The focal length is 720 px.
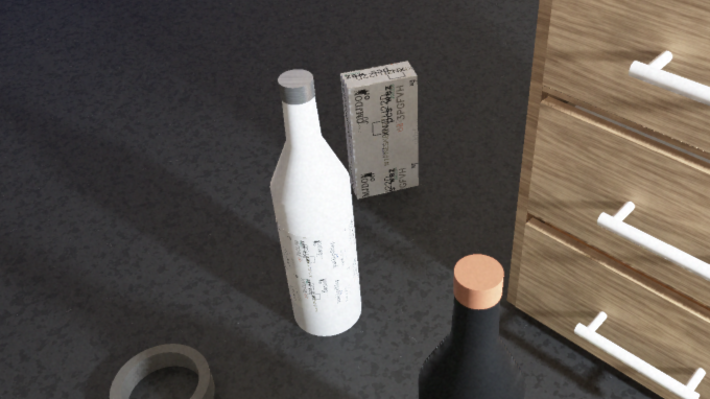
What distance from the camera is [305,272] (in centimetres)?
71.9

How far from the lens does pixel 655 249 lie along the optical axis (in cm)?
54.6

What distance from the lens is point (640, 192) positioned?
1.879 ft

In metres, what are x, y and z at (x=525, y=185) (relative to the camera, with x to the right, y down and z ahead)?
(0.165, -0.014, 0.683)

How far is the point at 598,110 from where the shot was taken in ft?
1.890

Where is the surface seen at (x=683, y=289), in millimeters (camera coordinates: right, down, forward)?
(277, 76, 592)

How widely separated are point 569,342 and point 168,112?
0.705 meters

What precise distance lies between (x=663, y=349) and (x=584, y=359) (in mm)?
104

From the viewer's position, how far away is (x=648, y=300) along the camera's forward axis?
2.056 ft

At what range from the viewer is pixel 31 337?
2.661 feet

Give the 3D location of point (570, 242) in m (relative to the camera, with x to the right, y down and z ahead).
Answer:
(0.204, 0.041, 0.669)

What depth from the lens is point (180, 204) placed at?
3.168 ft

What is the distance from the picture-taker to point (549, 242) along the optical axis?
0.683 meters

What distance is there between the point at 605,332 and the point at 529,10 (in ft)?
2.607

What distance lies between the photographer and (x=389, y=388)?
0.727m
